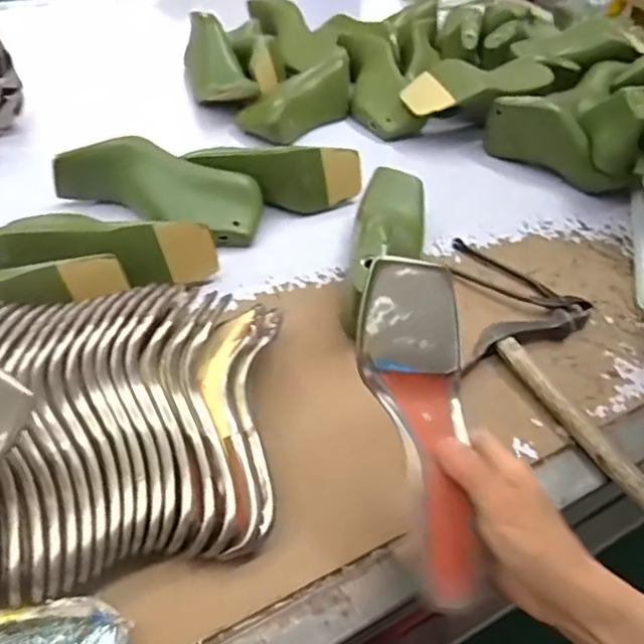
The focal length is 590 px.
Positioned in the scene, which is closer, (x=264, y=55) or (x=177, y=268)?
(x=177, y=268)

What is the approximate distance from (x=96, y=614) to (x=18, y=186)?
612mm

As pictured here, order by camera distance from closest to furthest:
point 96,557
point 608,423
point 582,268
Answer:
point 96,557, point 608,423, point 582,268

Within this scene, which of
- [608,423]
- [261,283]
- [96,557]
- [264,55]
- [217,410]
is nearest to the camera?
[96,557]

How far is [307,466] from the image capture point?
1.830 feet

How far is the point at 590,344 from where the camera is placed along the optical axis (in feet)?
1.988

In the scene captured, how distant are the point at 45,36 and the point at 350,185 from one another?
33.01 inches

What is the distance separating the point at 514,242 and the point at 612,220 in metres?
0.148

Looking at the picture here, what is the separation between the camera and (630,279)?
68.4 centimetres

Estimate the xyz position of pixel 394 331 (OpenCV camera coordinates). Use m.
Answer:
(0.052, 0.007, 0.421)

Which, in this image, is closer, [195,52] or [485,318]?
[485,318]

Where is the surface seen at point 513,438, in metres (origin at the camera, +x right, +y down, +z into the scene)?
(0.168, 0.102, 0.521)

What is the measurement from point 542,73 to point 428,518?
0.781m

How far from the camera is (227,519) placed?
16.22 inches

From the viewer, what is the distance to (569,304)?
2.065 feet

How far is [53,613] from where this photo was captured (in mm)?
372

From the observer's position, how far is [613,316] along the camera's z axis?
637 mm

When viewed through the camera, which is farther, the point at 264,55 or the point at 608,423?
the point at 264,55

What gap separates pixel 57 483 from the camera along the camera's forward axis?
16.22 inches

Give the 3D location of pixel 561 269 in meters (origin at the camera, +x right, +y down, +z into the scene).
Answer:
(0.282, -0.062, 0.699)

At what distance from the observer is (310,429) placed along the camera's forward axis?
576 mm

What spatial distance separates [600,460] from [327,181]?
0.422m

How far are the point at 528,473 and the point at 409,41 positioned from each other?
814 mm
